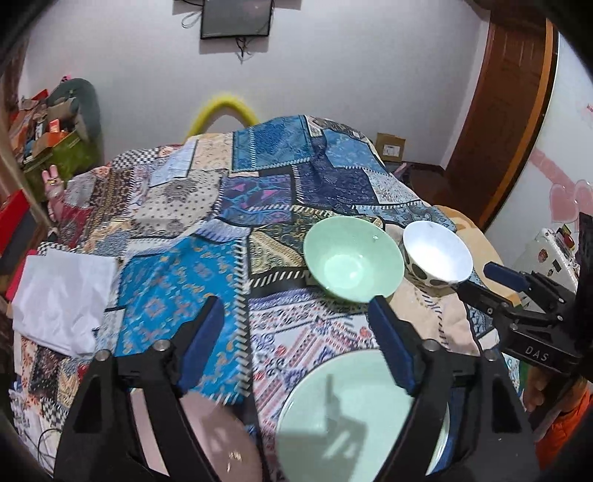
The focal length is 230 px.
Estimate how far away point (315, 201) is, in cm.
46.9
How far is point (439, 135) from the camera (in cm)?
176.2
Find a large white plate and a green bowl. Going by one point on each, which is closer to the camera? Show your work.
Large white plate: at (343, 419), depth ≈ 18.3 cm
Green bowl: at (351, 256), depth ≈ 35.8 cm
Compare the depths: 18.3 < 35.8
Answer: large white plate
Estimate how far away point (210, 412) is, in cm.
15.6
